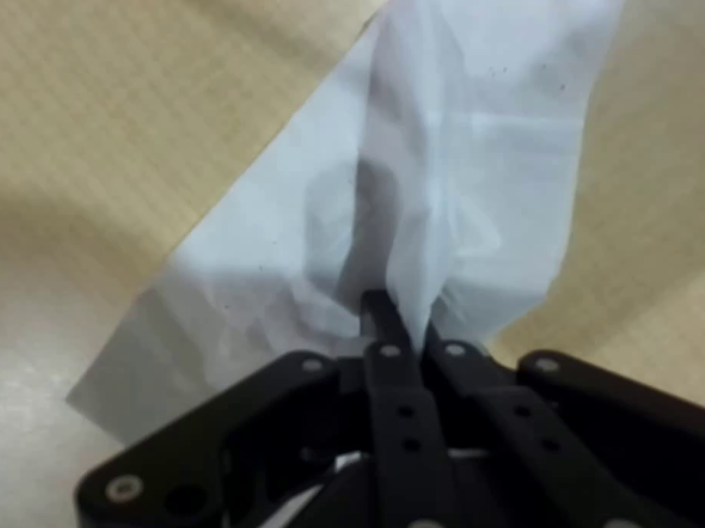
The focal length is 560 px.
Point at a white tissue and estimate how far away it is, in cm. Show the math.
Pixel: (402, 193)
Edges: (273, 141), (496, 332)
Span in pixels = √((496 − 273)² + (332 − 141)²) = 294 px
Physical span ≈ 8.7 cm
Depth = focal length × physical span ÷ span in pixels = 560 × 8.7 ÷ 294 = 16.6 cm
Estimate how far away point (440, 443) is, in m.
0.090
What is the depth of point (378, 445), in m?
0.089
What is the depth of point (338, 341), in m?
0.168
